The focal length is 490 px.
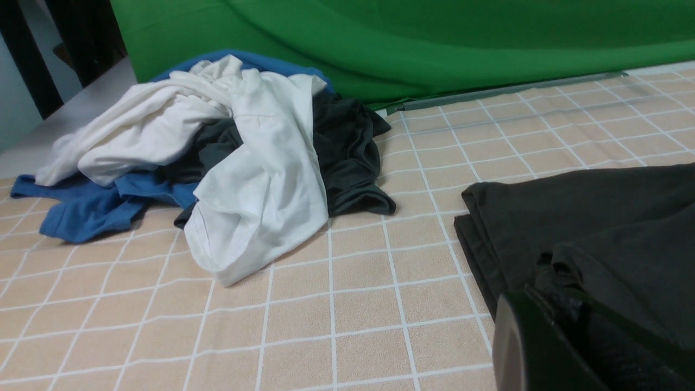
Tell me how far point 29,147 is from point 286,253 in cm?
50.4

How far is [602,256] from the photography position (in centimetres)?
30.2

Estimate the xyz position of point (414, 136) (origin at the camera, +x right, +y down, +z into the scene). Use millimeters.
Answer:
(72, -73, 541)

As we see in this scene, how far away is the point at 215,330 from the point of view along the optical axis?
13.43 inches

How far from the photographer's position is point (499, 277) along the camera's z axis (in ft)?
1.108

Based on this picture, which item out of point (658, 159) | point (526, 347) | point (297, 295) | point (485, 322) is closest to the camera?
point (526, 347)

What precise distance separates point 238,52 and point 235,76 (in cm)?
5.6

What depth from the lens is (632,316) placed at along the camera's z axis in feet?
0.831

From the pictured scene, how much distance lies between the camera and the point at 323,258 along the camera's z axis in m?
0.390

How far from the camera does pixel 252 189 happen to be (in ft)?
1.420

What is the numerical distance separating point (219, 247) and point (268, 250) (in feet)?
0.132

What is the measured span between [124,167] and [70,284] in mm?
139

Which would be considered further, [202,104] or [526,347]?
[202,104]

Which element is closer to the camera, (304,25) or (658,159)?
(658,159)

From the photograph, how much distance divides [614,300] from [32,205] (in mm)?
567

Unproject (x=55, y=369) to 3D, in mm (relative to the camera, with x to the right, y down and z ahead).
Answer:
(-199, 114, 333)

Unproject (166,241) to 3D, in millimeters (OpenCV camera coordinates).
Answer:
(-164, 36, 442)

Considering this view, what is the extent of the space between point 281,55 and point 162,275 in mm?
324

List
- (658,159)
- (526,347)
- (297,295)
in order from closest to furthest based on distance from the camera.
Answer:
(526,347)
(297,295)
(658,159)

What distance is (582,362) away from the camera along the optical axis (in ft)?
0.269

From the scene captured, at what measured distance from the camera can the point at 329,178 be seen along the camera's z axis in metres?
0.464

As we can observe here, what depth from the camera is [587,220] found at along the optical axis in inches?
14.60

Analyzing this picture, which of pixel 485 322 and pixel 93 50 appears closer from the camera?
pixel 485 322
